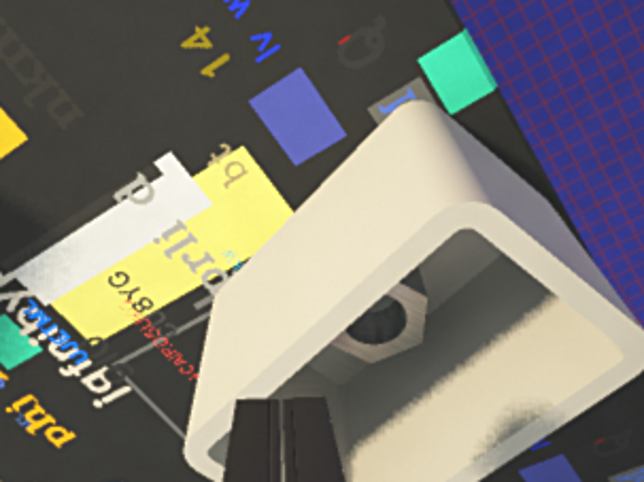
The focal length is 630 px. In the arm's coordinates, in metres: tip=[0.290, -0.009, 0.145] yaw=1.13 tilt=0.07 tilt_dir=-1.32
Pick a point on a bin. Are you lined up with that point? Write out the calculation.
Bin: pixel (477, 332)
Going straight down, the gripper lands at: (289, 186)
Offset right in the picture ≈ 0.069 m
Offset up in the picture ≈ -0.046 m
Picture right, in the arm's axes = (cos(yaw), sin(yaw)) = (cos(1.13), sin(1.13)) = (0.427, 0.904)
Picture up, in the arm's axes = (-sin(yaw), cos(yaw)) = (-0.904, 0.427)
Move = offset right * picture right + offset up * picture up = 0.069 * (0.427, 0.904) + (-0.046) * (-0.904, 0.427) = (0.071, 0.043) m
Goal = tip + move = (0.290, -0.009) + (0.071, 0.043) = (0.361, 0.034) m
Length of the move = sqrt(0.071^2 + 0.043^2) = 0.083 m
Lined up (within 0.02 m)? 0.083 >= 0.02, so no
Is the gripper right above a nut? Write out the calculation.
Nut: pixel (390, 323)
Going straight down, the gripper lands at: (289, 186)
Offset right in the picture ≈ 0.040 m
Offset up in the picture ≈ -0.056 m
Picture right, in the arm's axes = (cos(yaw), sin(yaw)) = (cos(1.13), sin(1.13)) = (0.427, 0.904)
Picture up, in the arm's axes = (-sin(yaw), cos(yaw)) = (-0.904, 0.427)
Move = offset right * picture right + offset up * picture up = 0.040 * (0.427, 0.904) + (-0.056) * (-0.904, 0.427) = (0.068, 0.012) m
Goal = tip + move = (0.290, -0.009) + (0.068, 0.012) = (0.358, 0.003) m
Length of the move = sqrt(0.068^2 + 0.012^2) = 0.069 m
Lined up (within 0.02 m)? 0.069 >= 0.02, so no
